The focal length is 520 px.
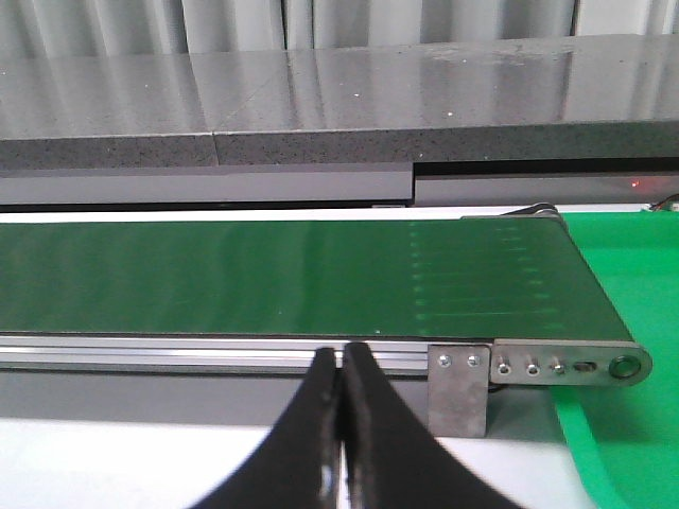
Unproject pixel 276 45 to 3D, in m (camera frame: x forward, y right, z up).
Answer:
(1.121, -0.128, 0.421)

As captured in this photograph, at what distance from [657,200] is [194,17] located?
952 mm

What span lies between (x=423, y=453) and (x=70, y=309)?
318 millimetres

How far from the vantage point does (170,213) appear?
0.633 metres

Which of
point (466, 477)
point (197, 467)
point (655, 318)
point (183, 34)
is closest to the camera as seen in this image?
point (466, 477)

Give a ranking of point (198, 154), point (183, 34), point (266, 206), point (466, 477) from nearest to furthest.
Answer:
point (466, 477) → point (198, 154) → point (266, 206) → point (183, 34)

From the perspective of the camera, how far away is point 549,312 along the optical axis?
30.2 cm

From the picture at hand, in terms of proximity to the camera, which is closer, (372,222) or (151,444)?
(151,444)

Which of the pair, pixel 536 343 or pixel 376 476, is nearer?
pixel 376 476

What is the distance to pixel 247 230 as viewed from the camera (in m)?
0.417

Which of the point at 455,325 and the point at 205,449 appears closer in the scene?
the point at 455,325

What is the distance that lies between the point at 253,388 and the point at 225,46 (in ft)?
3.244

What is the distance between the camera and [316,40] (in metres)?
1.110

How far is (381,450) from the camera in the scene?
74mm

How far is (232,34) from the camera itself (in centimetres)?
114.8

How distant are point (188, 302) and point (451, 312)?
164mm

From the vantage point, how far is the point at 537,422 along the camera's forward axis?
32.2 centimetres

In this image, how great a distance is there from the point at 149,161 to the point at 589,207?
0.494 metres

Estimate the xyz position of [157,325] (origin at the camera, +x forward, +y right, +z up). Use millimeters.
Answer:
(313, -107, -49)

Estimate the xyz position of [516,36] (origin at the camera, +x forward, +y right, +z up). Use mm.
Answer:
(1094, 374, 427)

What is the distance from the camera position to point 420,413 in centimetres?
32.5

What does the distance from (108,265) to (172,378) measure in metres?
0.093

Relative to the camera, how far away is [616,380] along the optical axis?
0.919ft
